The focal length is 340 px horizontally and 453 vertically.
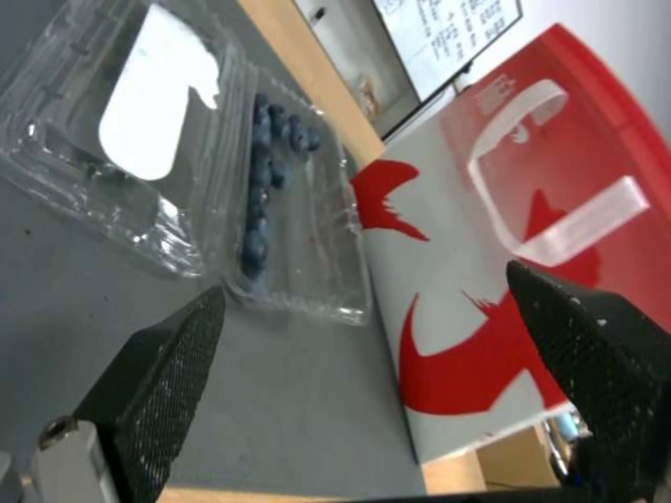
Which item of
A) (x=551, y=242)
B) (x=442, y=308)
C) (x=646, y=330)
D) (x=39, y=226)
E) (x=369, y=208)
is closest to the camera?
(x=646, y=330)

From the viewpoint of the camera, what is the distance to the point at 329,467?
0.236 m

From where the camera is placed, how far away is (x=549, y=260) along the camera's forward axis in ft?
0.909

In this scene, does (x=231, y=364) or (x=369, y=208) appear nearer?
(x=231, y=364)

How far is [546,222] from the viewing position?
1.037 feet

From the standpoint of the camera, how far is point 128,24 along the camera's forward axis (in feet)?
0.735

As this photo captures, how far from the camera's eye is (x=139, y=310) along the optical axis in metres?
0.161

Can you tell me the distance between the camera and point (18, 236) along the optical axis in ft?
0.428

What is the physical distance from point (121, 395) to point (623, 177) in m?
0.366

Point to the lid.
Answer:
(158, 112)

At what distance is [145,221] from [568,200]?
340mm

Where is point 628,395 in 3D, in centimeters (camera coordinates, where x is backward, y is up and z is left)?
(-7.0, -2.2, -6.0)

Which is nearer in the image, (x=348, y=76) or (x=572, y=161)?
(x=572, y=161)

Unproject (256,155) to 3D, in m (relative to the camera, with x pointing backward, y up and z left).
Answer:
(-0.285, 0.062, 0.066)

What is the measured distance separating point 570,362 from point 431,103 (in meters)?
3.305

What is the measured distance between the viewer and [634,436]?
69mm

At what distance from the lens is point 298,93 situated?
0.467 metres

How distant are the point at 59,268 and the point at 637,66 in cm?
384.4
